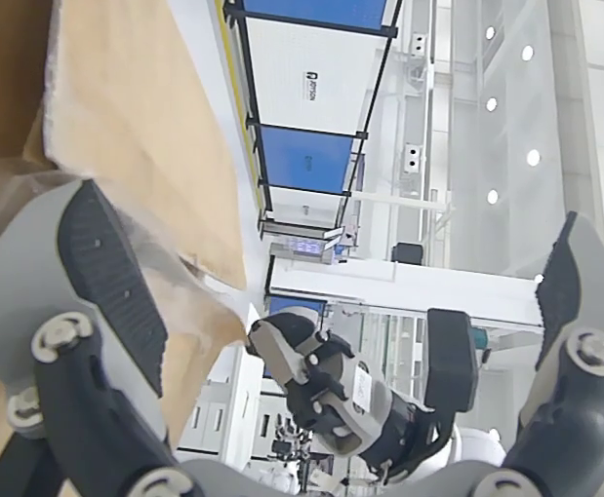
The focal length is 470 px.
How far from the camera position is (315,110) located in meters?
3.994

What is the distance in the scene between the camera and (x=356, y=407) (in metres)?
0.355

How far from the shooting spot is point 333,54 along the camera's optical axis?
3271 mm

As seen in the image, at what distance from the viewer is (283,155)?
487.2 centimetres

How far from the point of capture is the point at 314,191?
18.584 feet

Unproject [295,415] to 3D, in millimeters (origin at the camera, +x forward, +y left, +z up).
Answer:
(348, 4, -119)

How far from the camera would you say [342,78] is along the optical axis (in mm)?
3534

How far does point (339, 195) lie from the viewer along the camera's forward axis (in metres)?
5.682

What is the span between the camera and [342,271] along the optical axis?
7295 mm

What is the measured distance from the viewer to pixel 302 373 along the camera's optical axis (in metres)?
0.353
